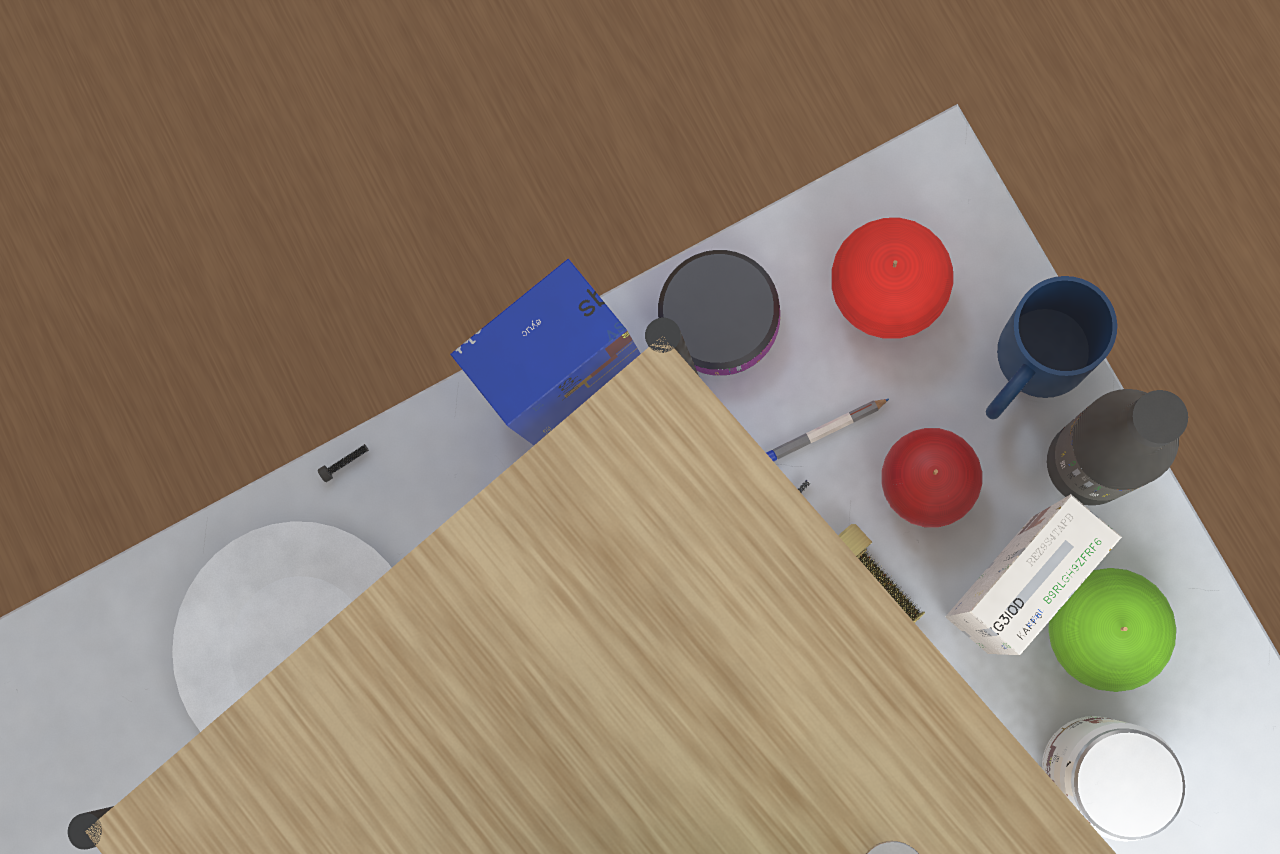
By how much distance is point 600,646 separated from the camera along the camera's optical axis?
0.49m

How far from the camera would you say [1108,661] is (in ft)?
3.48

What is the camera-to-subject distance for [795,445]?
3.815 ft

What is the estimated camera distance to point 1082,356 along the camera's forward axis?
115.4 cm

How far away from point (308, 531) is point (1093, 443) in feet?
1.79

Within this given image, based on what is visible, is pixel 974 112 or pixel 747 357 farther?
pixel 974 112

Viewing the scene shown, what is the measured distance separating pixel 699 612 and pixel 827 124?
5.343 feet

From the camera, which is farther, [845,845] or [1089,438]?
[1089,438]

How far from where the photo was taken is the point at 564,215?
2.06 meters

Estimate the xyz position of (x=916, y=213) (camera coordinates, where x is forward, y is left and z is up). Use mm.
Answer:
(1183, -197, 152)

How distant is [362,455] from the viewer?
3.941ft

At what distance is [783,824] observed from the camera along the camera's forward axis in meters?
0.47

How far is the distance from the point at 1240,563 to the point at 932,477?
3.206 ft

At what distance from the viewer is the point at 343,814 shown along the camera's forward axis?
488mm

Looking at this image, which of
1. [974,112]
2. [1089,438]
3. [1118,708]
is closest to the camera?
[1089,438]

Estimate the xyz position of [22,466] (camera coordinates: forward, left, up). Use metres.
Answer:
(2.090, 0.776, -0.050)

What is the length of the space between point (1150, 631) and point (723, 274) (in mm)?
370
